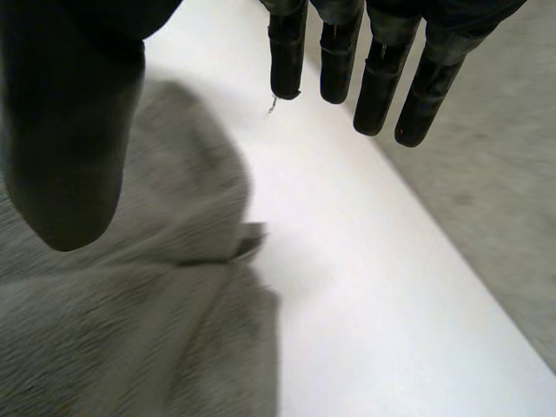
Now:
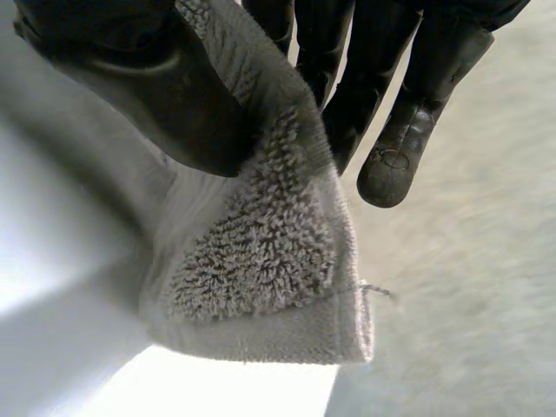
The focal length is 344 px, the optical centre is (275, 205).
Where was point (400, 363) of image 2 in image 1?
out of view
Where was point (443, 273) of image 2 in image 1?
out of view
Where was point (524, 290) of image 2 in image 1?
out of view
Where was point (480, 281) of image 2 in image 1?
out of view
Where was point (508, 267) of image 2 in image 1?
out of view
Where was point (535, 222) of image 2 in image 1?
out of view
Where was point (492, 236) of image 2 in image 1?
out of view
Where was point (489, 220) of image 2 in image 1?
out of view
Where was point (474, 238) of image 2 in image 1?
out of view
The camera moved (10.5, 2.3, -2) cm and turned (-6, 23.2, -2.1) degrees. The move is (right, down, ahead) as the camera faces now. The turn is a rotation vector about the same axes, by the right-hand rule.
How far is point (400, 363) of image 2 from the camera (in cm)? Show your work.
In image 1: out of view, so can't triangulate
Depth by eye ≈ 75.9 cm
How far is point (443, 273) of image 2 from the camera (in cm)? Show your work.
In image 1: out of view, so can't triangulate
Depth by eye ≈ 69.2 cm
